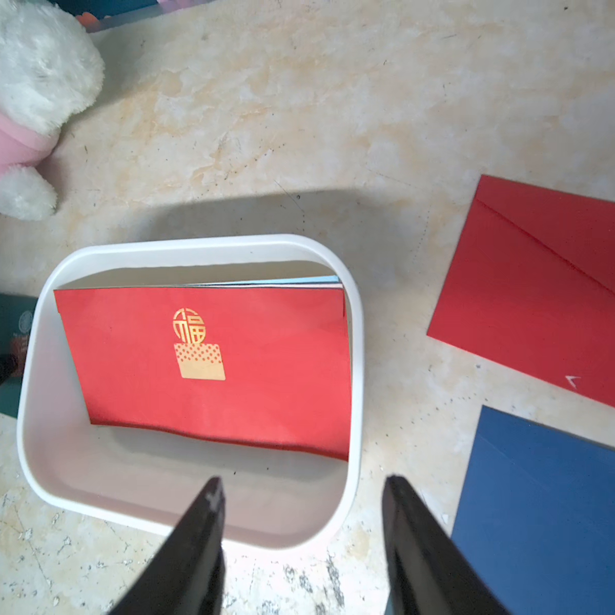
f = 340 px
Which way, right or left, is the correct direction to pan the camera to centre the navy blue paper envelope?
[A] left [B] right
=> B
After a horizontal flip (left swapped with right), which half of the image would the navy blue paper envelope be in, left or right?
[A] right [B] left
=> B
